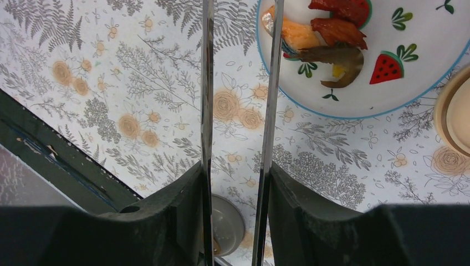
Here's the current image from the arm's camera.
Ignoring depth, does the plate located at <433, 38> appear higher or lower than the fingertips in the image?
higher
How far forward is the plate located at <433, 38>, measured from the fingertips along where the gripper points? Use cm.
approx. 14.4 cm
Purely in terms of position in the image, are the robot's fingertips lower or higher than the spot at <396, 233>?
higher
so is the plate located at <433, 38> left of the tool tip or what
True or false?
false
